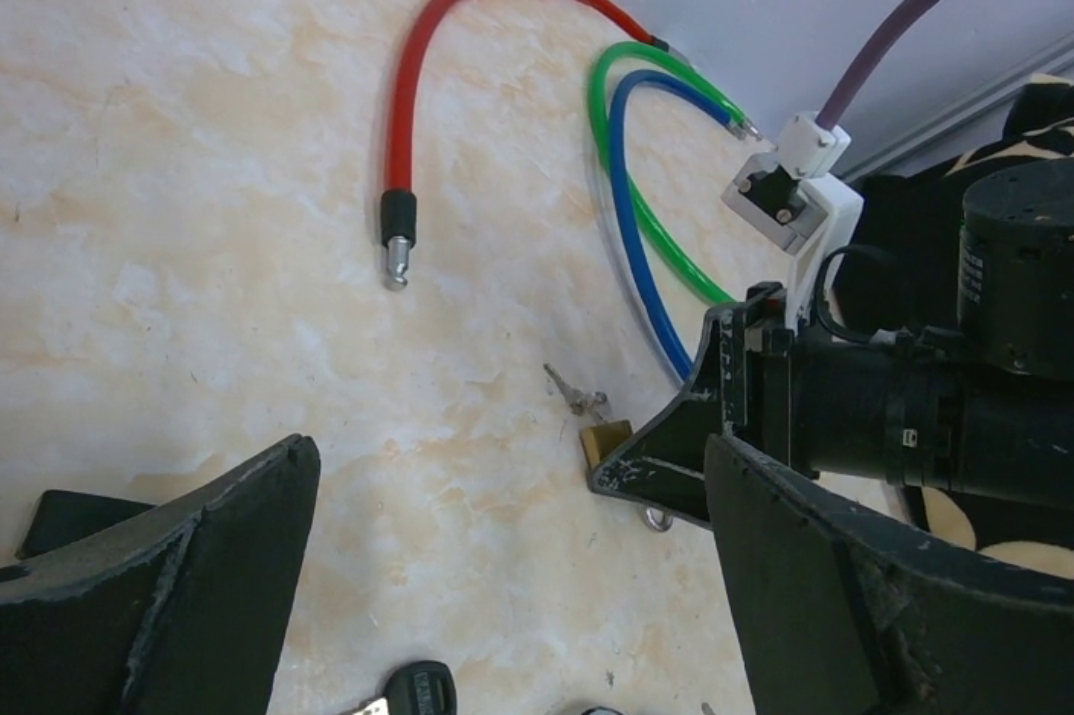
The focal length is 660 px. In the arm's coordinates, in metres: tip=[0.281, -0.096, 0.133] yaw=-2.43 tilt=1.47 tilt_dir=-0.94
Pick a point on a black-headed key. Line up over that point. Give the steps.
Black-headed key: pixel (412, 694)
Going straight down, the gripper lands at: (291, 567)
Offset right in the picture ≈ 0.050 m
Offset up in the picture ≈ -0.037 m
Picture right, in the arm's axes = (cos(yaw), sin(yaw)) = (cos(-2.43), sin(-2.43)) = (-0.757, -0.653)
Picture up, in the arm's axes = (-sin(yaw), cos(yaw)) = (0.653, -0.757)
Move = offset right * picture right + offset up * picture up = 0.050 * (-0.757, -0.653) + (-0.037) * (0.653, -0.757) = (-0.062, -0.005) m
Target = tip + move = (0.281, -0.096) + (-0.062, -0.005) = (0.219, -0.101) m
Length of the move = sqrt((-0.062)^2 + (-0.005)^2) = 0.062 m
Lined up before moving (within 0.02 m)? 0.062 >= 0.02, so no
